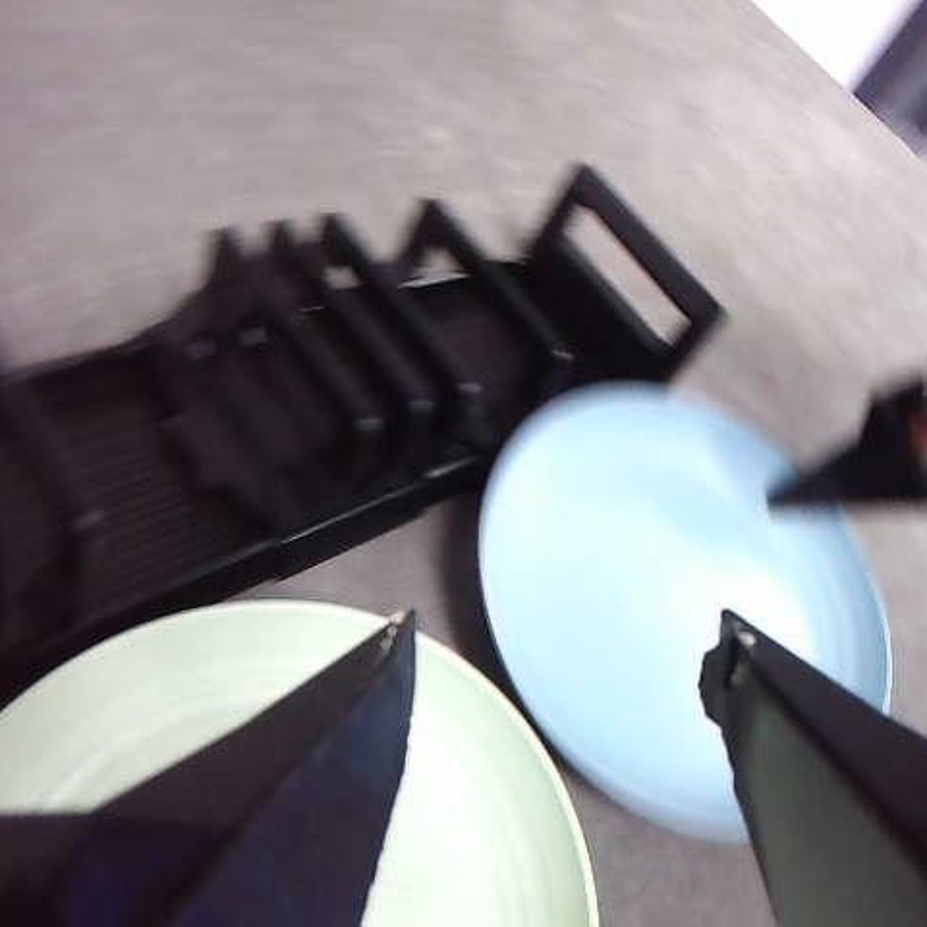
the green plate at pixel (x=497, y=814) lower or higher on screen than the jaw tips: lower
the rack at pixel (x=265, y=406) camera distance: 365 mm
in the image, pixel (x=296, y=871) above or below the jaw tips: below
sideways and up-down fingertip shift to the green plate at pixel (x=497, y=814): 25 mm to the left, then 158 mm down
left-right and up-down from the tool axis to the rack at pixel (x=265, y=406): 125 mm to the left, then 33 mm down
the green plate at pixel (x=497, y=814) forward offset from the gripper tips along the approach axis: 139 mm
